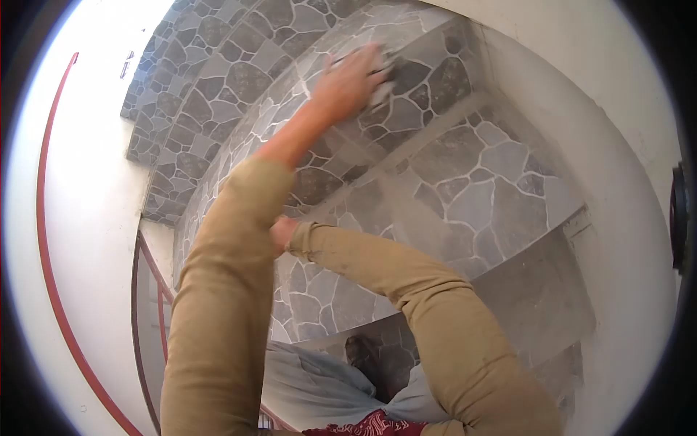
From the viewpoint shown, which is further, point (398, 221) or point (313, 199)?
point (313, 199)

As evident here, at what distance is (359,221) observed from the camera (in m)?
0.542

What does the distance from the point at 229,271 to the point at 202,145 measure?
0.682m

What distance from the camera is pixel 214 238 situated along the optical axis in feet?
0.709

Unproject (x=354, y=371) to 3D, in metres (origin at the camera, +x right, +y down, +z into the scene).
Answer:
(0.021, 0.407, 0.498)

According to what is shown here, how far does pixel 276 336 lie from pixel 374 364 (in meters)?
0.319

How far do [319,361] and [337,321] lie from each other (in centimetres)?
11.9

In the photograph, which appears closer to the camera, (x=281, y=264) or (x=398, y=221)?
(x=398, y=221)

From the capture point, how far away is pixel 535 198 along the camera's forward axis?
1.010 feet

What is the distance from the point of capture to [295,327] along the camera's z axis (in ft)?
1.906

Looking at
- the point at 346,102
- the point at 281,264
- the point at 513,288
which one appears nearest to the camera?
the point at 346,102

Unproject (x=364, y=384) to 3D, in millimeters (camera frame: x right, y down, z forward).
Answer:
(48, 447, 483)

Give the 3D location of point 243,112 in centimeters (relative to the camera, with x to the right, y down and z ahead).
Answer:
(-33.8, -34.7, 62.0)

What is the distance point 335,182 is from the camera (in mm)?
562

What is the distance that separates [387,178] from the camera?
0.521 metres

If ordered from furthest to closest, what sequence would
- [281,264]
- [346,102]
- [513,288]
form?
1. [281,264]
2. [513,288]
3. [346,102]

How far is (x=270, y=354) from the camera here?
37.1cm

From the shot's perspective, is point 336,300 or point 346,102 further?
point 336,300

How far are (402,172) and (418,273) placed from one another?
0.301m

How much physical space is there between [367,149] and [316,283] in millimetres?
356

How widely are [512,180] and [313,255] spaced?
1.276ft

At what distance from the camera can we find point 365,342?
25.65 inches

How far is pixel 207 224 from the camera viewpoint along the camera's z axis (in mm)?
223
